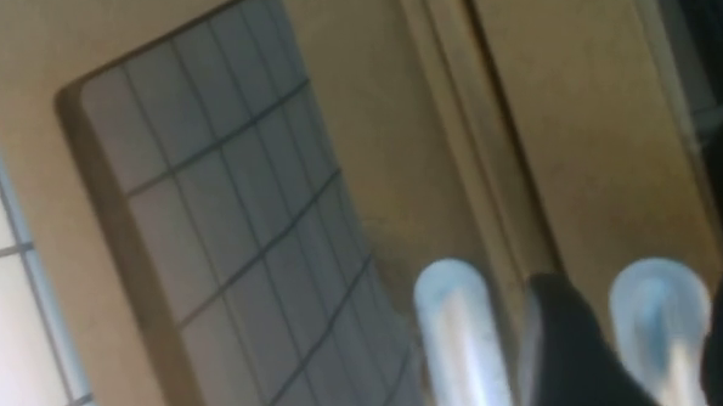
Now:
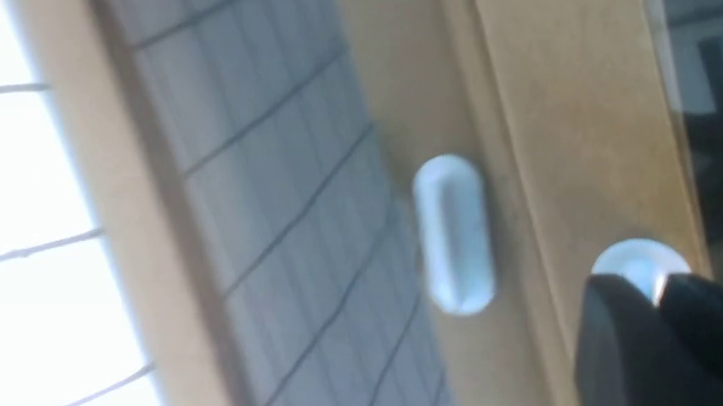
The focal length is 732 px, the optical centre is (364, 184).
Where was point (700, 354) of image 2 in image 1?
on the gripper
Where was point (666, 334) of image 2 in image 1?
on the gripper
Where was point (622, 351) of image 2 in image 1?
on the gripper
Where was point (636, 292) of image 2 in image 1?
on the gripper
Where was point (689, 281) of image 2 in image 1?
on the gripper
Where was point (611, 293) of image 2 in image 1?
on the gripper
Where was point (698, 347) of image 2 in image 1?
on the gripper
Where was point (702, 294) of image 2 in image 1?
on the gripper
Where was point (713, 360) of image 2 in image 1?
on the gripper
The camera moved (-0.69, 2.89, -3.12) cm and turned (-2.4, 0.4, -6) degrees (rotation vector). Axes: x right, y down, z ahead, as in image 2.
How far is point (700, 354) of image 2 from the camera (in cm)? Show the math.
Same point in image 1: it moves with the camera, so can't triangulate
Estimated depth ≈ 9.1 cm
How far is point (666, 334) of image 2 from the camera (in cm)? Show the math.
Same point in image 1: it moves with the camera, so can't triangulate
Estimated depth ≈ 8.9 cm
